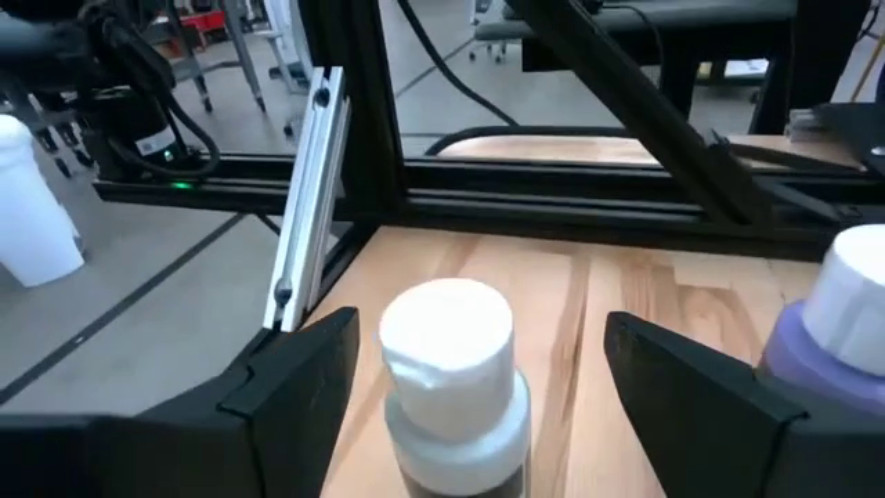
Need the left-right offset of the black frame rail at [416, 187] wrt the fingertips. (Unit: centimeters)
left: 3.1 cm
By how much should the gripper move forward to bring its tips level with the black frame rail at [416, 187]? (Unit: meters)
0.242 m
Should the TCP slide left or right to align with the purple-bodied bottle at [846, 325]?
right
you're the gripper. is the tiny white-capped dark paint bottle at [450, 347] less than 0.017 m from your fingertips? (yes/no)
no
